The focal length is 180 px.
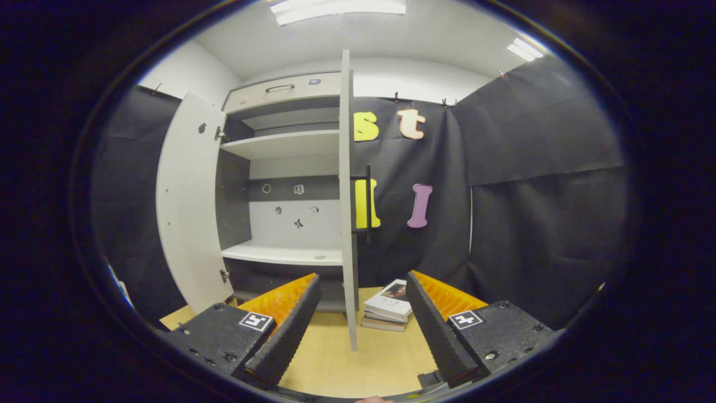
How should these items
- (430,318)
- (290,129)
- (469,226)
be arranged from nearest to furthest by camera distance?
(430,318), (290,129), (469,226)

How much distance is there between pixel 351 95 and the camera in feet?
1.600

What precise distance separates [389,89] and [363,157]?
0.678 metres

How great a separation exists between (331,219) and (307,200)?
147 millimetres

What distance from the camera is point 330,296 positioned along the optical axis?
65.4 cm

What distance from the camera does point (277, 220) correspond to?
0.791m

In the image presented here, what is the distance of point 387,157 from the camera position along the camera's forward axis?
3.205 ft

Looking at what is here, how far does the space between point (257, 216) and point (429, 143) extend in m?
1.081

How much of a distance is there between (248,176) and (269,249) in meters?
0.414

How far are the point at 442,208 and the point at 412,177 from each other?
0.282 metres

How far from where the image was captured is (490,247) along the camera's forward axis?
0.788 metres

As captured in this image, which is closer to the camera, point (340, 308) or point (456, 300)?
point (456, 300)

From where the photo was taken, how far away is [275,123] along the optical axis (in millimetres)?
675

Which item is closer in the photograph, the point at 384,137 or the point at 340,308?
the point at 340,308

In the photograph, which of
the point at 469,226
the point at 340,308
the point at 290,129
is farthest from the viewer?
the point at 469,226

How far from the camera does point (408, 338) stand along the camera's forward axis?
0.510 m

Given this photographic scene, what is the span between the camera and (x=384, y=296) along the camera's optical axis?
69.7 centimetres

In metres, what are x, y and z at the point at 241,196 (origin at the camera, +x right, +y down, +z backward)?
(-0.544, -0.047, -0.698)

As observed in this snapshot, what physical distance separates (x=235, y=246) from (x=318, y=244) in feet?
1.276

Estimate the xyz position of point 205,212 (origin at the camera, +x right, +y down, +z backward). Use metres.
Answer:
(-0.511, 0.027, -0.431)

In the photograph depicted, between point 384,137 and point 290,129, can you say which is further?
point 384,137

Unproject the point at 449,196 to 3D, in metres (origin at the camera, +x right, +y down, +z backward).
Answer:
(0.544, -0.061, -0.985)

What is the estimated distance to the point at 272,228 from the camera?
793 millimetres
